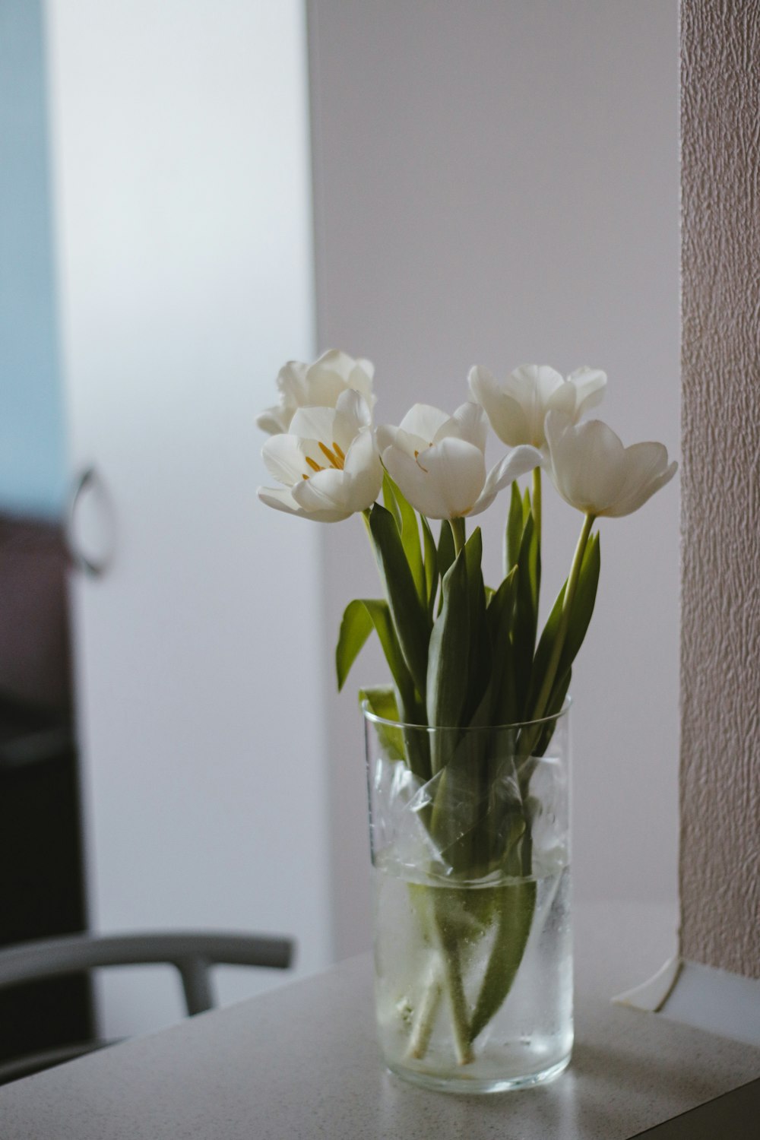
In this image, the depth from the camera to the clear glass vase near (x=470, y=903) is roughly 979 mm.
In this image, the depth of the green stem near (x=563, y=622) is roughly 1014 mm.
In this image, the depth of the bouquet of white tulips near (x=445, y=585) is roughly 977 mm.
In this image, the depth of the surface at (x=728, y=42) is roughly 1069 mm.
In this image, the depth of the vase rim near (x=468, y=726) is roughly 991 mm.
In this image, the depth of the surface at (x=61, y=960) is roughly 1358 mm.
